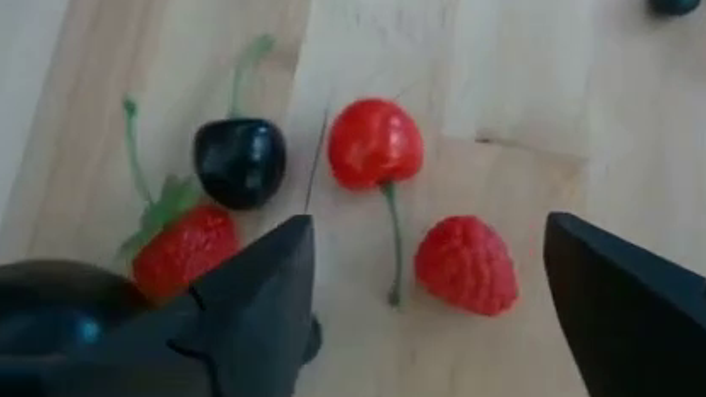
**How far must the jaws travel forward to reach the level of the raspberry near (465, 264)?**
The raspberry near (465, 264) is 0.024 m ahead.

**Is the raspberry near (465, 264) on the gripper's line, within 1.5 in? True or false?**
true

